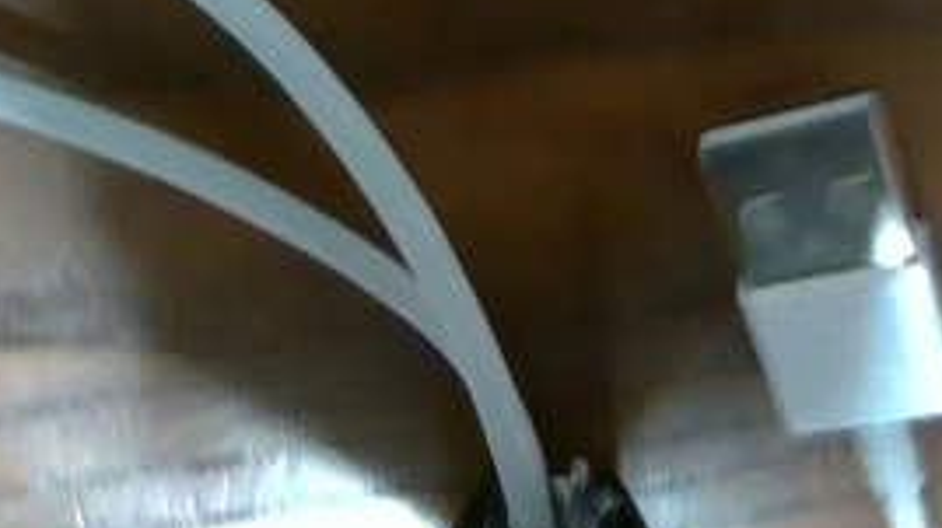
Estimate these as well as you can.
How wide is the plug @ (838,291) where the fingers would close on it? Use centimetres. Roughly 1.5 cm
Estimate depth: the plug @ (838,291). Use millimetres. Roughly 88 mm
